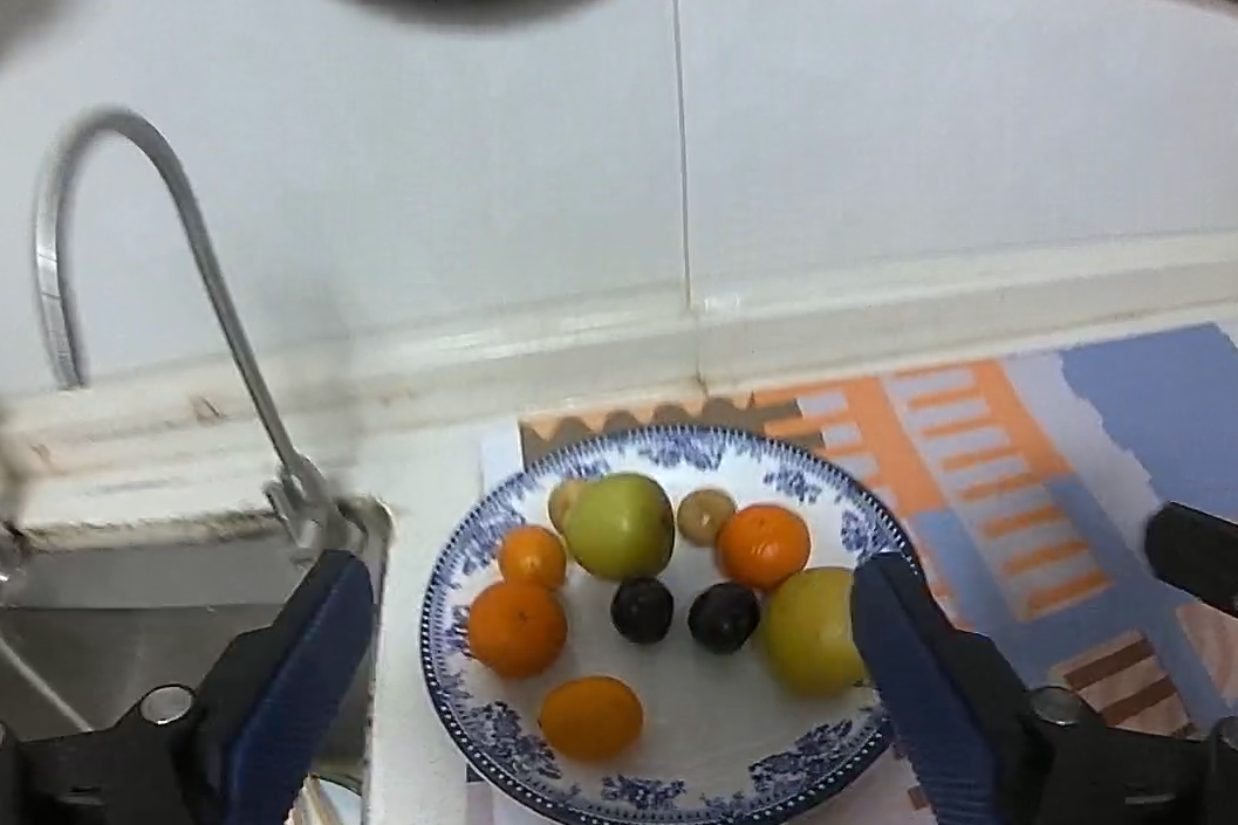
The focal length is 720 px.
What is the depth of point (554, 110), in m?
0.34
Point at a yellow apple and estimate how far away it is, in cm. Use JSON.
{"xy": [811, 631], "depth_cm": 24.1}
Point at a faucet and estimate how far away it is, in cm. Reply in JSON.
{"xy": [224, 308], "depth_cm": 27.1}
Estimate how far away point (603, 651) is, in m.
0.28
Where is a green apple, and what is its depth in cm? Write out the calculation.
Position in the image: (617, 526)
Edges: (564, 540), (674, 515)
Apparent size = √((674 − 564)² + (540 − 515)²) = 113 px
True size ≈ 4.7 cm
Distance from the camera = focal length × true size / apparent size = 720 × 4.7 / 113 = 29.9 cm
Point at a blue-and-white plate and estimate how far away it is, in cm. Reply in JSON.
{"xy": [838, 751], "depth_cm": 22.8}
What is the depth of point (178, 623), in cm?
32.7
